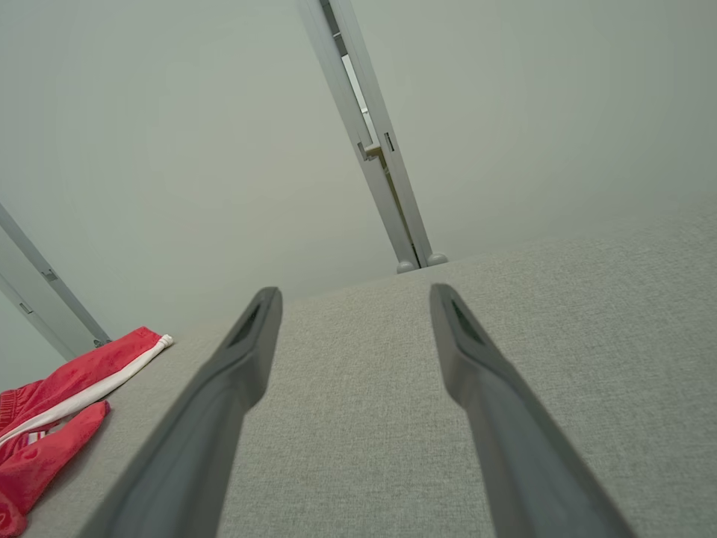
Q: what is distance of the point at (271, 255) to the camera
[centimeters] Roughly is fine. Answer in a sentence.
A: It's roughly 84 centimetres from the lens.
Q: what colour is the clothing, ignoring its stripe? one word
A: Red
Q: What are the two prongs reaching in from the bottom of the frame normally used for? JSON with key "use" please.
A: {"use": "gripping and picking up objects"}
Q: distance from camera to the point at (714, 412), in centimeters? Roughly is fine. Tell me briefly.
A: Roughly 20 centimetres from the viewpoint.
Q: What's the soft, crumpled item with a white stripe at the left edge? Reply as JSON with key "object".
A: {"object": "garment"}
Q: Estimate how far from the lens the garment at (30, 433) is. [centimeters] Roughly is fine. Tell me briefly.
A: Approximately 42 centimetres.
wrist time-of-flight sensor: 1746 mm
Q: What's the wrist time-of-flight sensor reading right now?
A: 1746 mm
